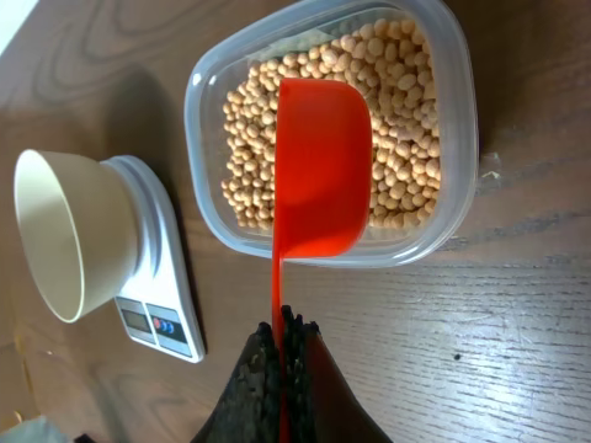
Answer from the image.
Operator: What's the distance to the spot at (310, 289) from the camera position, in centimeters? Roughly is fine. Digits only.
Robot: 30
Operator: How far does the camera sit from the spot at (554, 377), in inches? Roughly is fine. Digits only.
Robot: 8
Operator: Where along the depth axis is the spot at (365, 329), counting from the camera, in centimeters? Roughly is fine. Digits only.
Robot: 27
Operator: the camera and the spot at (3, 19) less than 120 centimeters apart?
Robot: yep
